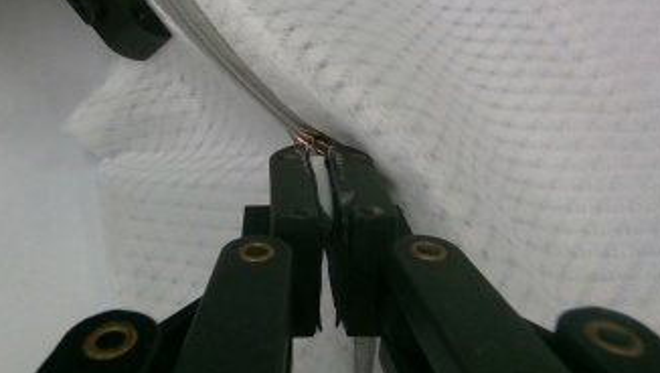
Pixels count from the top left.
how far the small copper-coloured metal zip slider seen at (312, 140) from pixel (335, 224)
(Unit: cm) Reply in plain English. Just about 2.9cm.
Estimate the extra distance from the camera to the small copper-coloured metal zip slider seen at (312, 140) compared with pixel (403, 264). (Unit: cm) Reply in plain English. 3.7cm, approximately.
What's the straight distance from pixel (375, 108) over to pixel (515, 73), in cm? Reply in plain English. About 6.3cm.
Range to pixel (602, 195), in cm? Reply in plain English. Roughly 12.3cm.
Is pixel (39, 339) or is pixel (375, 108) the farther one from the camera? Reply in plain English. My answer is pixel (39, 339).
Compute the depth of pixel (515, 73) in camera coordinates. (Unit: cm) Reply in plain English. Approximately 14.0cm.
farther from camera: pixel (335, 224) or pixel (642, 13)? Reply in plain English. Pixel (642, 13), it's more distant.
